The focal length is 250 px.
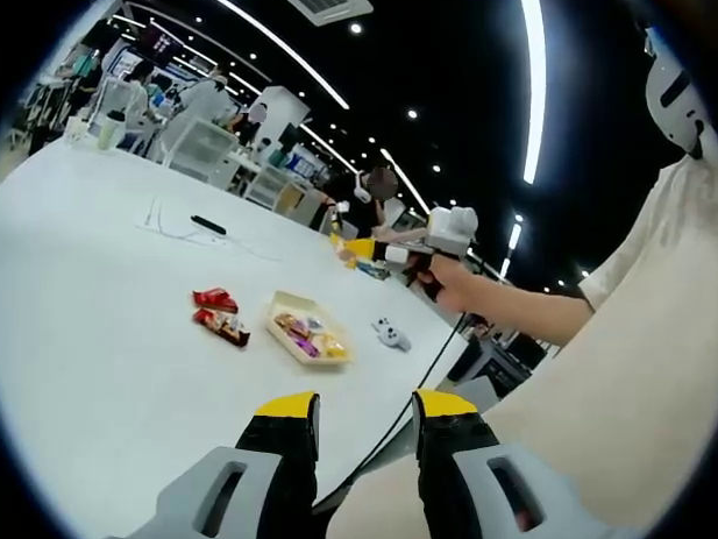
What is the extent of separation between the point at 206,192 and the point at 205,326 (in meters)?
0.745

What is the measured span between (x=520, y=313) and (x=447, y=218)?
0.176m

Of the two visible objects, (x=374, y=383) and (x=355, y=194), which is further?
(x=355, y=194)

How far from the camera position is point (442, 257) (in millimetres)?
341

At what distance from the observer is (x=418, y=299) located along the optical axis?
189.1 cm

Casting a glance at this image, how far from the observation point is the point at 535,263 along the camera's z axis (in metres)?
4.191

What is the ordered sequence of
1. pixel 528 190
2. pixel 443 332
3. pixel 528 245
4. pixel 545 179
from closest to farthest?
pixel 443 332
pixel 545 179
pixel 528 190
pixel 528 245

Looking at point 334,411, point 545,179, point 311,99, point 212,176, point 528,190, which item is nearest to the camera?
point 334,411

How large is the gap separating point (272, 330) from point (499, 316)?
1.221 feet

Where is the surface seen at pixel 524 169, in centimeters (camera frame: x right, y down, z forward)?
(171.6, -106.1, 199.8)

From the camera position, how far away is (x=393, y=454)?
1.069 ft

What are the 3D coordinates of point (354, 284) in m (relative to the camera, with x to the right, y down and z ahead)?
(-0.021, 0.066, 1.083)

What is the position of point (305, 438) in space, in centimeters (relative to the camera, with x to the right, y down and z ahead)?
(-1.8, 5.6, 6.6)

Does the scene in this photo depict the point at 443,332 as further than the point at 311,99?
No

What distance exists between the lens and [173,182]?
26.42 inches

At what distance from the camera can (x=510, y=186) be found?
3257 mm

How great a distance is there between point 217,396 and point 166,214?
0.502m

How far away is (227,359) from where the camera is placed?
0.299 m

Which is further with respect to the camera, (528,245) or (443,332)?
(528,245)

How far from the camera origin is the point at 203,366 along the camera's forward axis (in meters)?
0.256

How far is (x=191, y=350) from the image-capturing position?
0.858ft

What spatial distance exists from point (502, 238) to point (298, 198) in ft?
13.800

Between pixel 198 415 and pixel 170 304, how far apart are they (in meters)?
0.186
